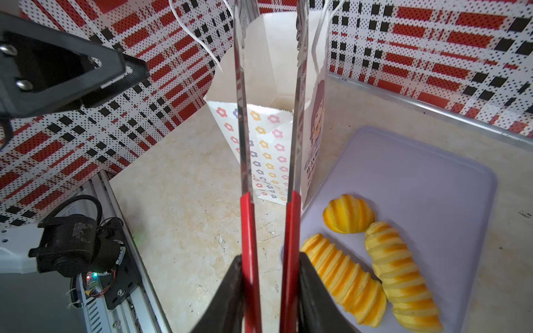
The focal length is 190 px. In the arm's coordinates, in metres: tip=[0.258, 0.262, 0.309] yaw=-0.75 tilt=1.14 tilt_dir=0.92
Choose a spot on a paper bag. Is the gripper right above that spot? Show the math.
Paper bag: at (271, 52)
Spot straight below the gripper: (267, 269)
Offset right in the picture ≈ -0.006 m, ignoring height (the point only appears right of the landing spot because of the viewpoint)
Offset up in the picture ≈ 0.362 m
Picture right, in the arm's axes = (cos(yaw), sin(yaw)) = (cos(-0.75), sin(-0.75)) = (0.732, -0.682)
Picture up, in the arm's axes = (-sin(yaw), cos(yaw)) = (0.682, 0.732)
Move = offset right × picture right + offset up × picture up = -0.006 × (0.732, -0.682) + 0.362 × (0.682, 0.732) = (0.242, 0.269) m
Target = tip + move = (0.258, 0.262) + (0.242, 0.269) = (0.500, 0.531) m
Length of the move = √(0.242² + 0.269²) = 0.362 m
Lined up (within 0.02 m)? 0.362 ≥ 0.02, so no
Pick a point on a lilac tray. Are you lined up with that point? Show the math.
Lilac tray: at (428, 190)
Spot straight below the gripper: (267, 269)
Offset right in the picture ≈ 0.268 m
Offset up in the picture ≈ 0.167 m
Picture right, in the arm's axes = (cos(yaw), sin(yaw)) = (cos(-0.75), sin(-0.75)) = (0.732, -0.682)
Picture up, in the arm's axes = (-sin(yaw), cos(yaw)) = (0.682, 0.732)
Move = offset right × picture right + offset up × picture up = 0.268 × (0.732, -0.682) + 0.167 × (0.682, 0.732) = (0.310, -0.061) m
Target = tip + move = (0.258, 0.262) + (0.310, -0.061) = (0.568, 0.201) m
Length of the move = √(0.310² + (-0.061)²) = 0.316 m
Lined up (within 0.02 m)? 0.316 ≥ 0.02, so no
